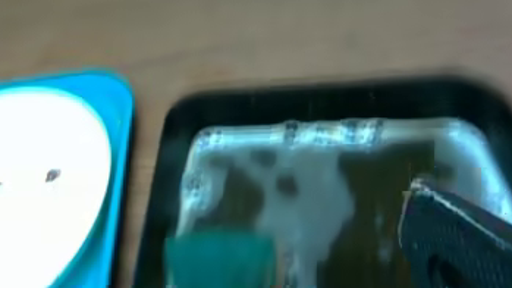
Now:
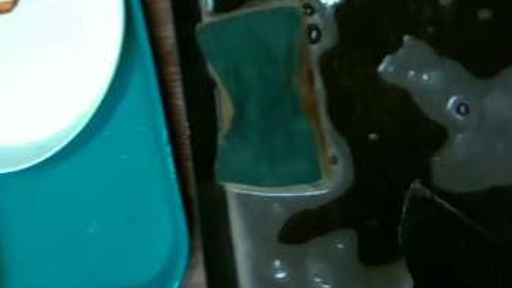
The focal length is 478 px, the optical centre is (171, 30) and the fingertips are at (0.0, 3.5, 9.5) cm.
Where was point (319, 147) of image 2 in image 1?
out of view
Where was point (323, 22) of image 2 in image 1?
[302, 274]
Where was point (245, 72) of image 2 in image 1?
out of view
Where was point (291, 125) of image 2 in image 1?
out of view
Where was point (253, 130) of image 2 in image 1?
out of view
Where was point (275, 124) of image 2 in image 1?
out of view
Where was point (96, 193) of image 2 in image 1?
out of view
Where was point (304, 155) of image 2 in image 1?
out of view
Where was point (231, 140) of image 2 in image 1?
out of view
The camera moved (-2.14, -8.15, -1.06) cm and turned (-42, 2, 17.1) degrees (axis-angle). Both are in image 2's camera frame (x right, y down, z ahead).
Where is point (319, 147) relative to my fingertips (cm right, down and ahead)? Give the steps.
Same point in image 1: out of view, so can't triangulate
Depth ≈ 23.3 cm
Right of the camera = (x - centre x) · depth / focal length = (319 - 171) · 23.3 / 478 = 7.2 cm
Down from the camera = (y - centre y) · depth / focal length = (147 - 30) · 23.3 / 478 = 5.7 cm
Offset = (right, down, depth) - fingertips = (7.2, 5.7, 23.3) - (0.0, 3.5, 9.5) = (7.2, 2.2, 13.8) cm
Between the fingers? no
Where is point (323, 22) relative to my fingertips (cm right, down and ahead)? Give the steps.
Same point in image 1: (302, 274)
Lens distortion: small
With the camera's turn undone = (302, 274) rotated by (42, -2, -17.1) degrees = (287, -137)
Disparity in y = -137 - 22 = -159 px
Pixels from centre = -137 - 30 = -167 px
Depth = (focal length · move down - pixels from centre · move ahead) / disparity = (478 · (-8.15) - (-167) · (-1.06)) / (-159) = (-3895.7 - 177.02) / (-159) = -4072.72 / (-159) = 25.6 cm
Right of the camera = (x - centre x) · depth / focal length = (323 - 171) · 25.6 / 478 = 8.1 cm
Down from the camera = (y - centre y) · depth / focal length = (22 - 30) · 25.6 / 478 = -0.4 cm
Offset = (right, down, depth) - fingertips = (8.1, -0.4, 25.6) - (0.0, 3.5, 9.5) = (8.1, -3.9, 16.1) cm
Between the fingers? no
